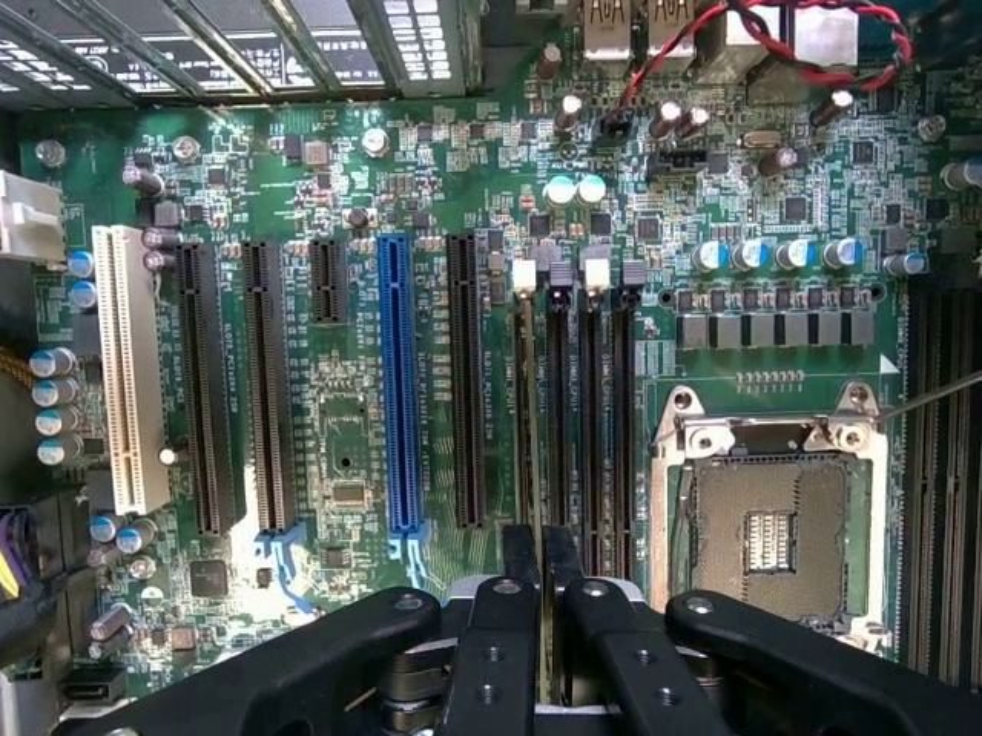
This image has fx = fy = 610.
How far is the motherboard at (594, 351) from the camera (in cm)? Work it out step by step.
Actual span ≈ 27.2 cm
Edges: (41, 380), (905, 335)
Span in pixels = √((905 − 41)² + (380 − 335)²) = 865 px
Distance from the camera = focal length × actual span / span in pixels = 610 × 27.2 / 865 = 19.2 cm
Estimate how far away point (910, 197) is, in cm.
18.8
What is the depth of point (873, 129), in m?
0.186
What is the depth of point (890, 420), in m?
0.194
